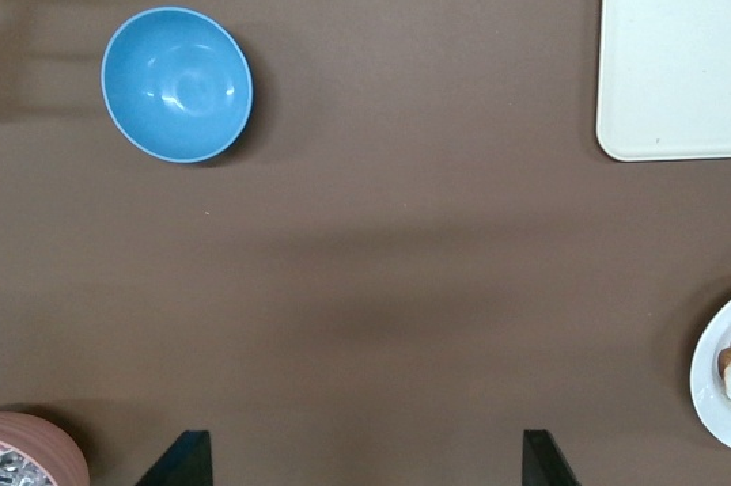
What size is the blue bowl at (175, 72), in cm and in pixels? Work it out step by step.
Physical size: about 13.4 cm
Edges: (126, 135), (228, 33)
Size in pixels = sqrt((228 - 126)^2 + (135 - 33)^2) = 144 px
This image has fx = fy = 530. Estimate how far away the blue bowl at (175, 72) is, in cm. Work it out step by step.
Distance from the camera = focal length * physical size / size in pixels = 530 * 13.4 / 144 = 49.3 cm
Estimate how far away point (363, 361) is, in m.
0.587
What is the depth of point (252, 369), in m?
0.589
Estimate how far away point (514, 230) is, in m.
0.553
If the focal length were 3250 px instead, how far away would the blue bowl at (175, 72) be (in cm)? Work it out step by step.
Distance from the camera = focal length * physical size / size in pixels = 3250 * 13.4 / 144 = 302.4 cm
